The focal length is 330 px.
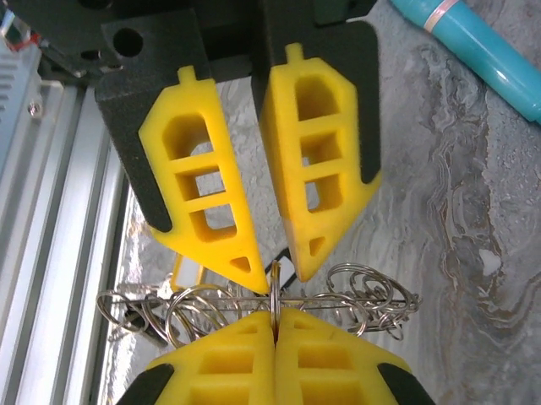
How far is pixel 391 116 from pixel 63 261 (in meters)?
0.300

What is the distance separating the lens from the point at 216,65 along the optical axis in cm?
11.0

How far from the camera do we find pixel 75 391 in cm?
21.5

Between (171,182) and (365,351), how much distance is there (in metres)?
0.058

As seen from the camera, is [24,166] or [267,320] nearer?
[267,320]

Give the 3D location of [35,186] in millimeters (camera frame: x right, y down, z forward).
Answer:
(-187, -13, 258)

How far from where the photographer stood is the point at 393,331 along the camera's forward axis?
24.3 cm

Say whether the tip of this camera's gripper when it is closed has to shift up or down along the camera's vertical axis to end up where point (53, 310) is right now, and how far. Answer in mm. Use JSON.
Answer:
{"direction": "down", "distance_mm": 41}

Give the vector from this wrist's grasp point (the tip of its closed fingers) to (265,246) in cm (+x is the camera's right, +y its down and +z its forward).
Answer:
(-0.6, -0.1, 16.3)

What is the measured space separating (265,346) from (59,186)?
257 millimetres

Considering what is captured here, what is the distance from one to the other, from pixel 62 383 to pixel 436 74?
0.408 meters

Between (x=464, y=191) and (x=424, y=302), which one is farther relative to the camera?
(x=464, y=191)

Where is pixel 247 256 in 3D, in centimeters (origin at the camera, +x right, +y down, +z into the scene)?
(-0.7, 1.5, 9.0)

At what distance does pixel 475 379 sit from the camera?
0.236 m

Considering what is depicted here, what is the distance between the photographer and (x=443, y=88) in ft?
1.058

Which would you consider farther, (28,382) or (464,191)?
(464,191)

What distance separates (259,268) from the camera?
92 millimetres

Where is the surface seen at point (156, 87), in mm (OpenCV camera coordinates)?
(-25, -26, 72)

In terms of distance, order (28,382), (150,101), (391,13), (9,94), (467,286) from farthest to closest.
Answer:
(391,13) → (9,94) → (467,286) → (28,382) → (150,101)

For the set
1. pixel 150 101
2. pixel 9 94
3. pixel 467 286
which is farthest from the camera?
pixel 9 94

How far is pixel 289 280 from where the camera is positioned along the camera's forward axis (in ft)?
0.796

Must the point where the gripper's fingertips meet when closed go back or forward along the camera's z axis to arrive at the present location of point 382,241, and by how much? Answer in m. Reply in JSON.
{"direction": "forward", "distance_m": 0.172}

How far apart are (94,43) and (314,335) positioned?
0.086m

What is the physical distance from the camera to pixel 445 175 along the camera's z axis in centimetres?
29.0

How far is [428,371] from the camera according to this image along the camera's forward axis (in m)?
0.236

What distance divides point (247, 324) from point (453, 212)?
0.255 m

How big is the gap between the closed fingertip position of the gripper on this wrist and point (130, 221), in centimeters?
19.7
